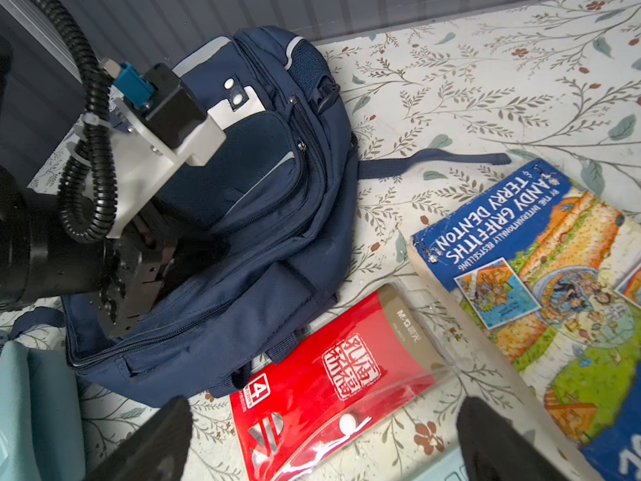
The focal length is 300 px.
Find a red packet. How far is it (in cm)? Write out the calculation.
Pixel: (368, 363)
Edge pixels: (242, 451), (420, 326)
Size in pixels = sqrt((420 - 242)^2 + (451 - 326)^2) = 218 px
Physical size ≈ 16.1 cm
Distance from the camera = focal length * physical size / size in pixels = 300 * 16.1 / 218 = 22.2 cm
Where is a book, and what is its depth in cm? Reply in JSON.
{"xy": [636, 350], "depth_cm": 17.0}
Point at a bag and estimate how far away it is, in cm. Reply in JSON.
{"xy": [271, 195], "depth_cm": 26.8}
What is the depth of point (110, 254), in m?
0.186
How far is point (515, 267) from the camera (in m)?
0.209
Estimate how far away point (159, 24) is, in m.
0.575
